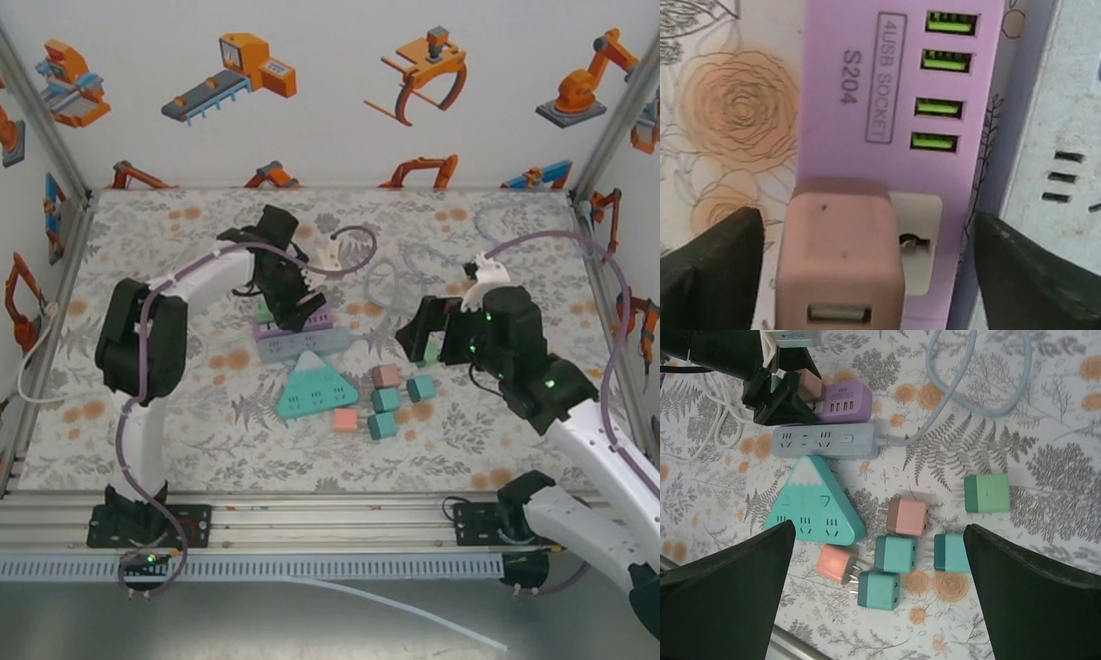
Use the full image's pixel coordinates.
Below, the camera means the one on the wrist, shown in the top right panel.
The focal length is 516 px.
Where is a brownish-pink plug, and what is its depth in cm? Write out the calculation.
Location: (840, 302)
Opposite edges: (776, 302), (903, 302)
Apparent span = 903 − 776 = 127 px
True span ≈ 2.5 cm
Depth = focal length × true span ÷ apparent span = 516 × 2.5 ÷ 127 = 10.2 cm
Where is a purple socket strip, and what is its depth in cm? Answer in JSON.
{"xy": [882, 24], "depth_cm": 12.6}
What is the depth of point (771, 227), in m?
0.18
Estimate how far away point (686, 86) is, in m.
0.16
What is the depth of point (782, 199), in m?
0.18
